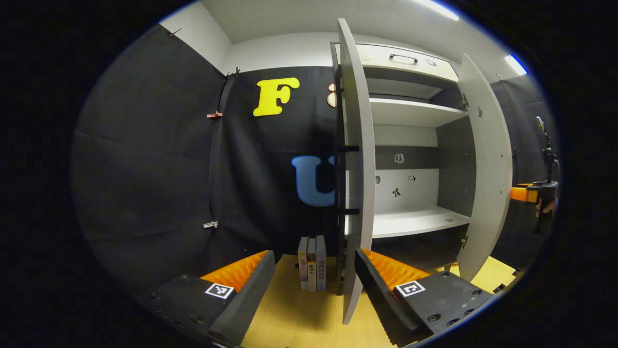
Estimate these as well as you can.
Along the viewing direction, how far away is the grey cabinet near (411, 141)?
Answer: 25.9 in
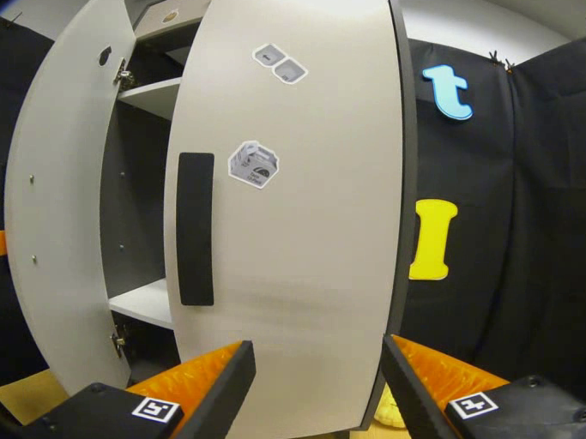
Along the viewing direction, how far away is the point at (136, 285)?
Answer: 20.0 in
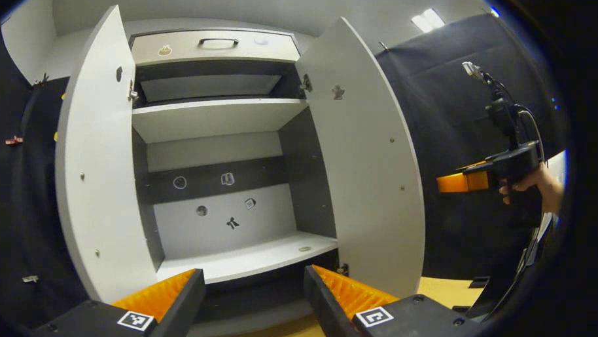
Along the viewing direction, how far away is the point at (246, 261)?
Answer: 19.5 in
